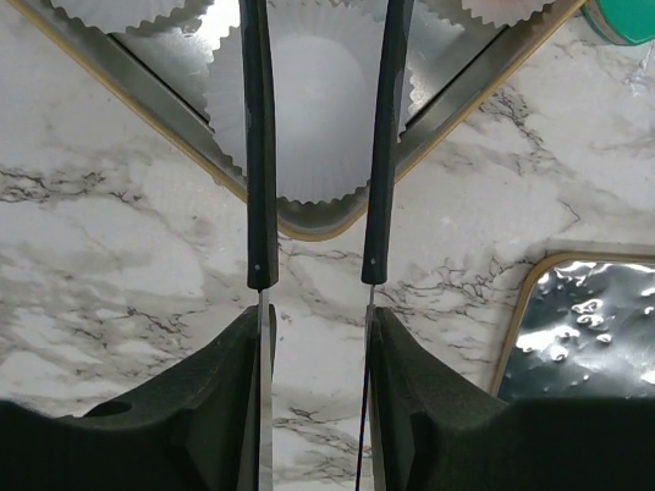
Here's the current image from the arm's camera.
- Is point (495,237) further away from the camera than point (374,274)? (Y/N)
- Y
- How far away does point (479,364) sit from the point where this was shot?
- Approximately 11.0 in
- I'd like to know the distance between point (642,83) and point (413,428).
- Approximately 9.0 in
